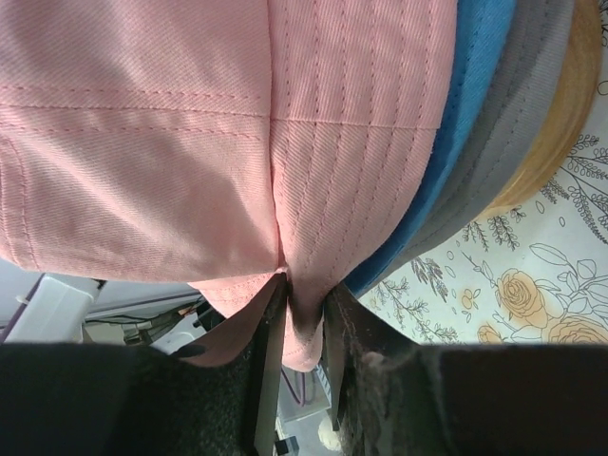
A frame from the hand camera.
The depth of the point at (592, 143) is sixteen centimetres.
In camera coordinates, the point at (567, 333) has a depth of eighteen centimetres.
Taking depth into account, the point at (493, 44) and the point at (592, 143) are eleven centimetres apart.
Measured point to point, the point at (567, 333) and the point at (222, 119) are nineteen centimetres apart.
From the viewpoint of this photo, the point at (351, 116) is nine centimetres away.
